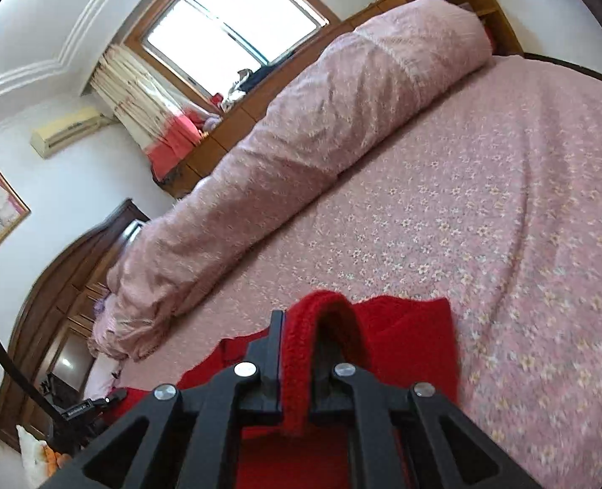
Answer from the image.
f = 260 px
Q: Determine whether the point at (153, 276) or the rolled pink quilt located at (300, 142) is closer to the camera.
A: rolled pink quilt located at (300, 142)
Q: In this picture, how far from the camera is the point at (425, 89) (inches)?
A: 13.8
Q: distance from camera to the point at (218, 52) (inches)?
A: 76.1
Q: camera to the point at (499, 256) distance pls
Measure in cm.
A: 16.6
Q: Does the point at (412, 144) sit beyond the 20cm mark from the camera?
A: yes
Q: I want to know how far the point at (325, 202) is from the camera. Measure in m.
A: 0.432
